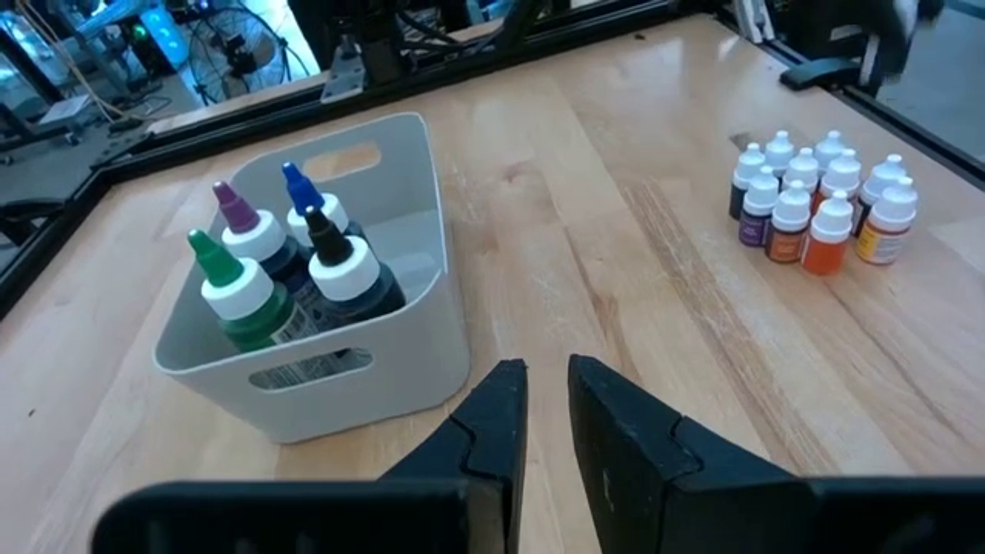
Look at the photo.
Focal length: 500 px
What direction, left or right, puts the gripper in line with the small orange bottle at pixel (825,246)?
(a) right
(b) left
(a)

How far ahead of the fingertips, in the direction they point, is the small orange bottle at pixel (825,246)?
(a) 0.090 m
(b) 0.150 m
(b)

